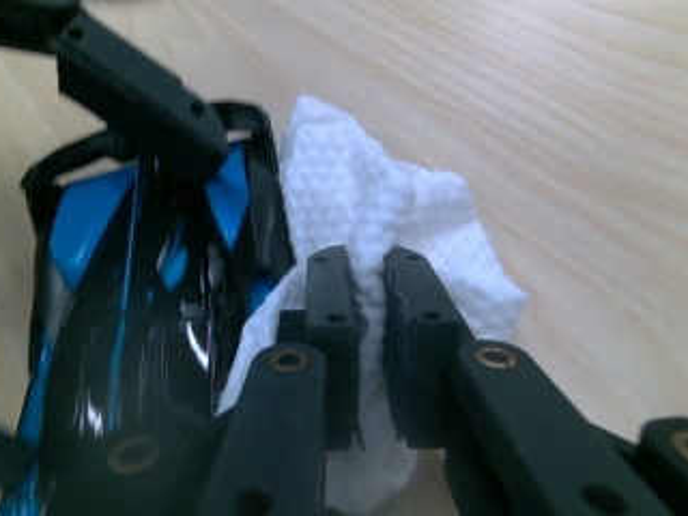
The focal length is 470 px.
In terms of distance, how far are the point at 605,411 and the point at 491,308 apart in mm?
34

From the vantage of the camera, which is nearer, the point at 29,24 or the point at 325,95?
the point at 29,24

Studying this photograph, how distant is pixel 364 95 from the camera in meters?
0.158

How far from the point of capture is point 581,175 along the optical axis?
13.0cm

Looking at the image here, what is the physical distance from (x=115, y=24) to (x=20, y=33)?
0.466 feet

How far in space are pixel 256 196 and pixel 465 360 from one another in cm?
5.6

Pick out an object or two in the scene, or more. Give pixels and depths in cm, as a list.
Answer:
- white wipe (373, 216): 9.1 cm

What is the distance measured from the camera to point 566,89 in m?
0.145

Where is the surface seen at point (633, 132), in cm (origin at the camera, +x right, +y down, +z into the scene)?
(8.1, -3.5, 13.4)

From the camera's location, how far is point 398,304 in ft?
0.245

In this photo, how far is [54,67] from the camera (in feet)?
0.656

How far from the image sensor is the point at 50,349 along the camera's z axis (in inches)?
3.94

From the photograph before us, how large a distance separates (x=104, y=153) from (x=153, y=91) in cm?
3.7

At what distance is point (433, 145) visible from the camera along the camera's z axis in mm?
143

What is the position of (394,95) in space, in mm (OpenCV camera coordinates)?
(17, -54, 156)

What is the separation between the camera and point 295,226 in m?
0.099

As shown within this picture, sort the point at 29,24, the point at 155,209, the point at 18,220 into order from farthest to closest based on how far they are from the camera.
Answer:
the point at 18,220, the point at 155,209, the point at 29,24

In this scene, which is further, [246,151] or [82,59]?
[246,151]
